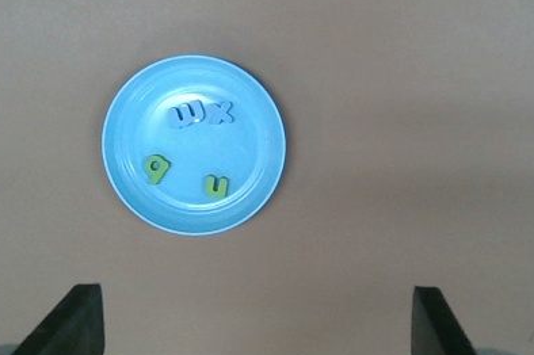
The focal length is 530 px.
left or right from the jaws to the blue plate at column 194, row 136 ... Left
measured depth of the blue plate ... 23.3in
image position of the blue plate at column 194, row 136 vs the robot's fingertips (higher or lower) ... Higher
